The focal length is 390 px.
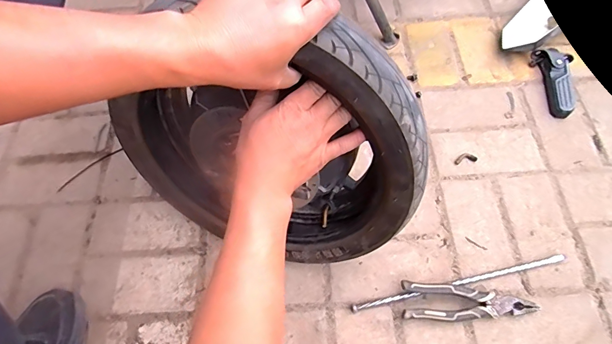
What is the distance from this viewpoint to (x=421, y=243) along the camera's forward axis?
0.629 meters

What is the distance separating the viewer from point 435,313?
564 millimetres

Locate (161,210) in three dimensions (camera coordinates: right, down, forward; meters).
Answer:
(-0.250, 0.066, 0.675)

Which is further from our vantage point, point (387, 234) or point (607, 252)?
point (607, 252)

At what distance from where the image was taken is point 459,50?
0.809 m

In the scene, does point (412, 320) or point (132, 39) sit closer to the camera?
point (132, 39)

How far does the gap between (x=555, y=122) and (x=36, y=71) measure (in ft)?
2.581

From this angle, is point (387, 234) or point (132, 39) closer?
point (132, 39)

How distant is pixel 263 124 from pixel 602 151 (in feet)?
2.126

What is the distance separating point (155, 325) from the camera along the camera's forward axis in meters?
0.589

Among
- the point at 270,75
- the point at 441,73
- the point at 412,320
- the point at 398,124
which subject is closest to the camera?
the point at 270,75

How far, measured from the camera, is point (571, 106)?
0.711 metres

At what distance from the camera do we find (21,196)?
69.0cm

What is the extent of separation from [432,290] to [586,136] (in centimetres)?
41.7

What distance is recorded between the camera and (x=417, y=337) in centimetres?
56.4

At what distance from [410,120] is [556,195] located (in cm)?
43.9

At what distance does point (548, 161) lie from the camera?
0.685m

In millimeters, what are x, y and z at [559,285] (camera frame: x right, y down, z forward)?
(381, 170, 586)

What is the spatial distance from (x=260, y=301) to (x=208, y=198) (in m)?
0.291

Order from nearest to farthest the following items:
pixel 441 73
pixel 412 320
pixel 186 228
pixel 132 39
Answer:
pixel 132 39 → pixel 412 320 → pixel 186 228 → pixel 441 73

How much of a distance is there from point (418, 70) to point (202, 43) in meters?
0.601

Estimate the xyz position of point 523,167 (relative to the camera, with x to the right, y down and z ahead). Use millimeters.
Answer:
(378, -8, 681)

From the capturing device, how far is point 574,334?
1.823 ft
